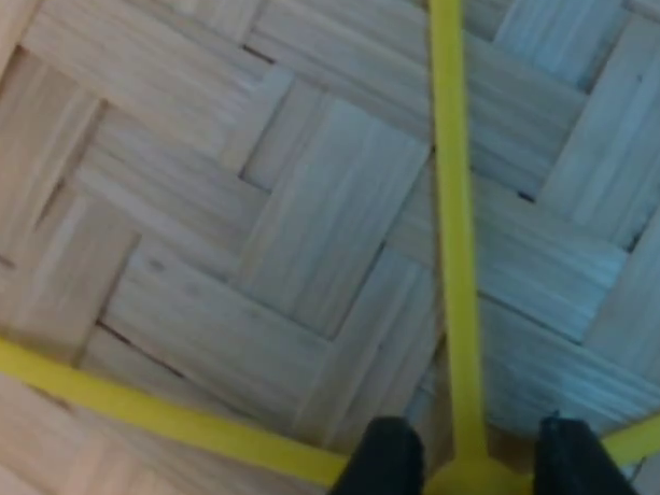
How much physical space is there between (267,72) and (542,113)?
35mm

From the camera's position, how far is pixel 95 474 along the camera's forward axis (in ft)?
0.416

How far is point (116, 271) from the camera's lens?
0.128 m

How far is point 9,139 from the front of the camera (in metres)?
0.134

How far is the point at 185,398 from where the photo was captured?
0.406ft

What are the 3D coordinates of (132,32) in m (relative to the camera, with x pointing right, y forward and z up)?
(-0.025, 0.130, 0.028)

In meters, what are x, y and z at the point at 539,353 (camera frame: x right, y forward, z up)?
(0.025, 0.115, -0.013)

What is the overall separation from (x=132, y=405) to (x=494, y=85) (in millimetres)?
60

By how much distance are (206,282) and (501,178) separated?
0.039 metres

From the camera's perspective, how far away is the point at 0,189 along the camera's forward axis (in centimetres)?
13.4

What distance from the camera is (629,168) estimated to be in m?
0.116

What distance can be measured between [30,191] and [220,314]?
31 mm

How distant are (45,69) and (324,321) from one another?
0.050 metres

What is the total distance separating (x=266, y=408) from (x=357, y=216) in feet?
0.086

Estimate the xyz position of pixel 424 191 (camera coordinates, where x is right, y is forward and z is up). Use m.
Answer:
(0.012, 0.119, 0.007)

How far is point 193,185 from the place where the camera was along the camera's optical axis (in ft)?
0.418

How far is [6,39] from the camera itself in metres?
0.134

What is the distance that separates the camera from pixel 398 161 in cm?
12.0
